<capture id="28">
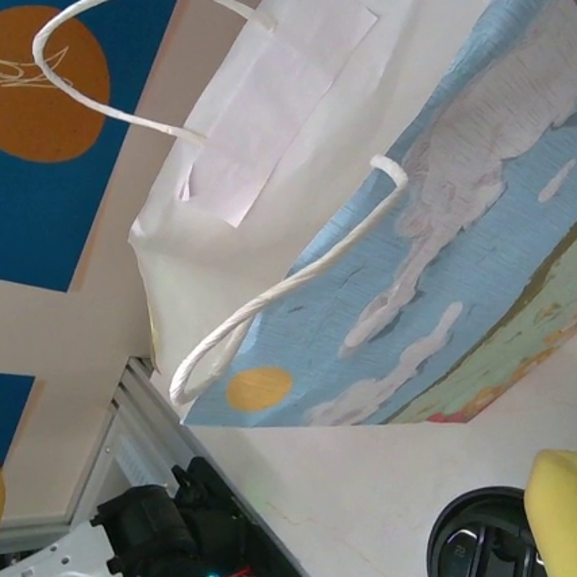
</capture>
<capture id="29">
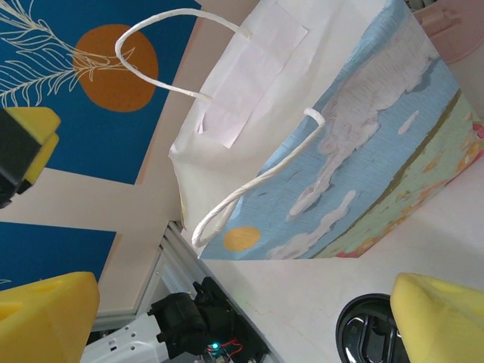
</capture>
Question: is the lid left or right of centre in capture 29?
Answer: right

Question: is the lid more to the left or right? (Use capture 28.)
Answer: right

